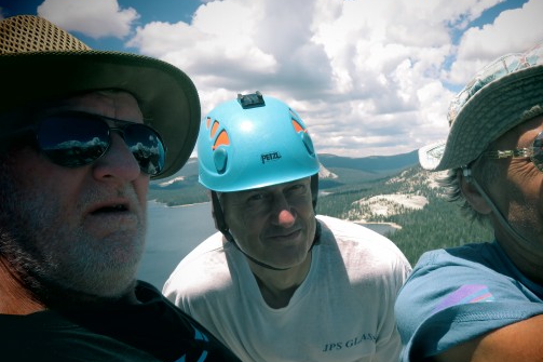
So how far away from us is the point at (221, 164) in this picture? Report lengths in inches.
Answer: Around 25.5 inches.
What distance is the sunglasses lens at (72, 139) from the camera at? Report lengths in inches.
Answer: Estimated at 13.8 inches.
Of the two, the point at (66, 151) and the blue climbing helmet at (254, 148), which is closest to the camera?
Answer: The point at (66, 151), I think.
